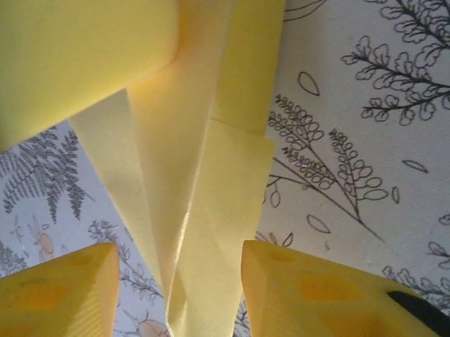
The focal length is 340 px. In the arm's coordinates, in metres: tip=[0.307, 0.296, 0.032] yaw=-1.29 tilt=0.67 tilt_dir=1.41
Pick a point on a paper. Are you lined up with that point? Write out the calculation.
Paper: at (200, 160)
Where the gripper would land if lowered straight down: (202, 241)
Error right in the picture ≈ 0.000 m
Error up in the picture ≈ 0.026 m
Picture right, in the arm's axes = (cos(yaw), sin(yaw)) = (cos(-1.29), sin(-1.29)) = (0.277, -0.961)
Picture up, in the arm's axes = (-sin(yaw), cos(yaw)) = (0.961, 0.277)
Move = error right × picture right + error up × picture up = 0.000 × (0.277, -0.961) + 0.026 × (0.961, 0.277) = (0.025, 0.007) m
Goal = tip + move = (0.307, 0.296) + (0.025, 0.007) = (0.332, 0.303) m
Distance to move = √(0.025² + 0.007²) = 0.026 m
Lined up (within 0.02 m)? 0.026 ≥ 0.02, so no
